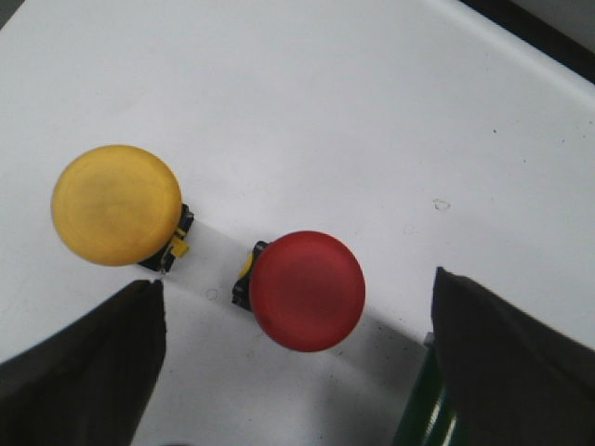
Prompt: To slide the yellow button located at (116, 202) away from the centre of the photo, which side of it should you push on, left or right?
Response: right

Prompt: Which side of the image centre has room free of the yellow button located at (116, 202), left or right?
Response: right

